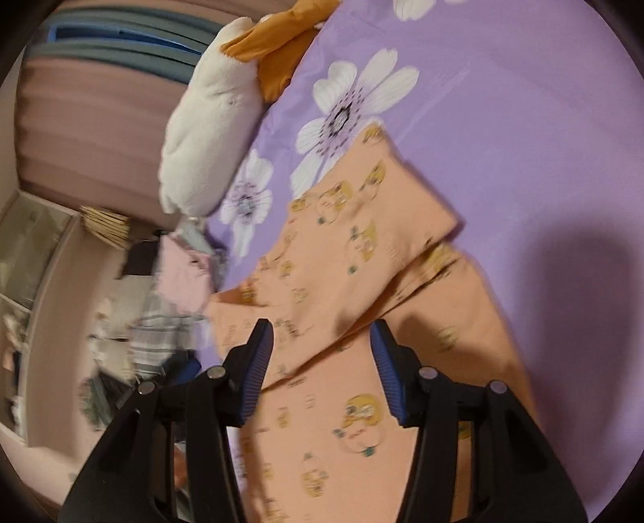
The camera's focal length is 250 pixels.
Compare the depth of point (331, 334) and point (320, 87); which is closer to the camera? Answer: Point (331, 334).
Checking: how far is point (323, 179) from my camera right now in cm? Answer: 25.9cm.
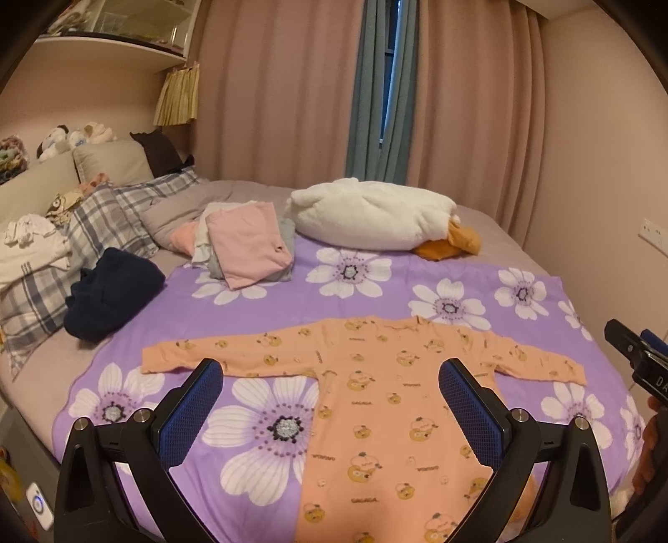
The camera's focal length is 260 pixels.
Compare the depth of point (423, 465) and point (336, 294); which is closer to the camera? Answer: Point (423, 465).
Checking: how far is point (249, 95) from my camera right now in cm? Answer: 116.9cm.
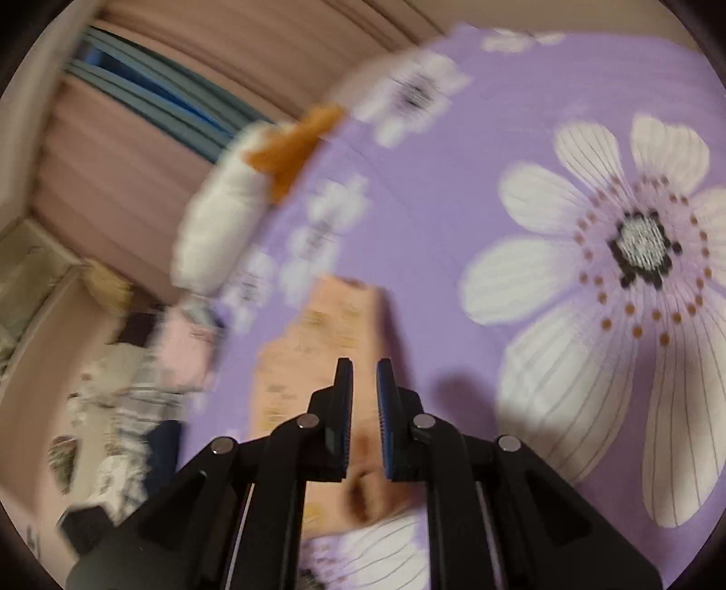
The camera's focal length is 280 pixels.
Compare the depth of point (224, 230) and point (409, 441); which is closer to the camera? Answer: Point (409, 441).
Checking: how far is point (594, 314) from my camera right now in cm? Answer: 10.6cm.
